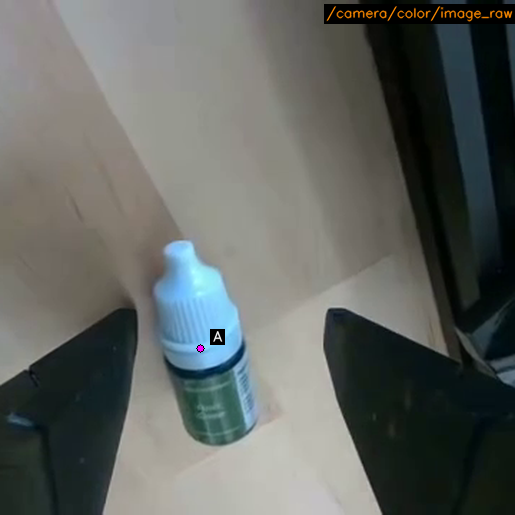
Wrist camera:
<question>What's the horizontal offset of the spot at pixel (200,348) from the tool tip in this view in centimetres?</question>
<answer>left by 0.9</answer>
